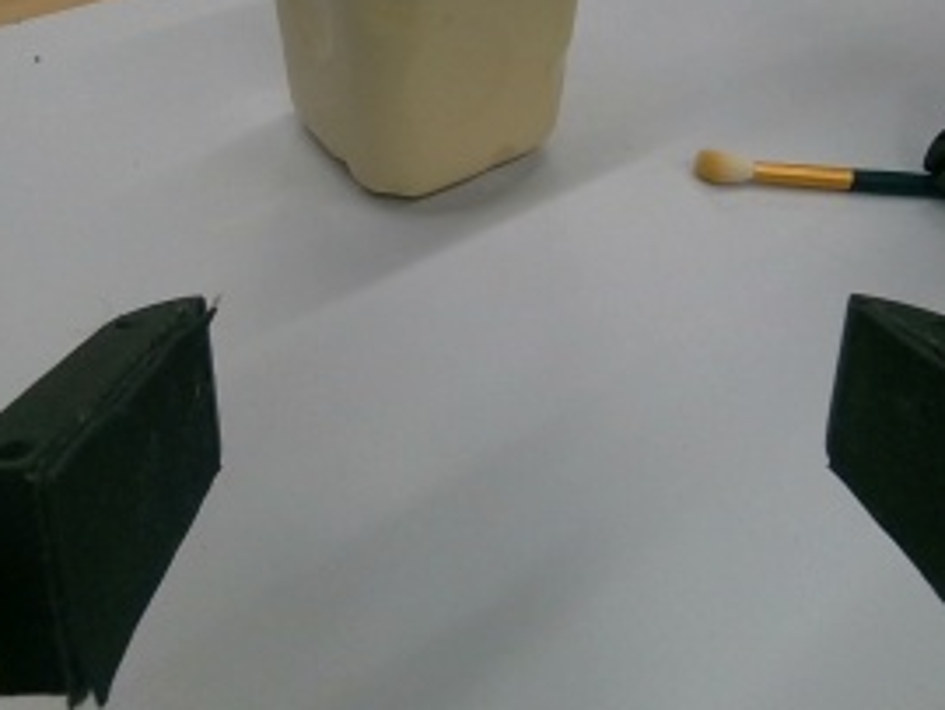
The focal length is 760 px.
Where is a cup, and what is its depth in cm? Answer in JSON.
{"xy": [432, 19], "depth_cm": 21.0}
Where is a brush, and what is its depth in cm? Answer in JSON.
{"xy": [824, 180], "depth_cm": 27.2}
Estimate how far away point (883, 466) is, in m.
0.086
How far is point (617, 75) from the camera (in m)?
0.324
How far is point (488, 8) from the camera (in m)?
0.219
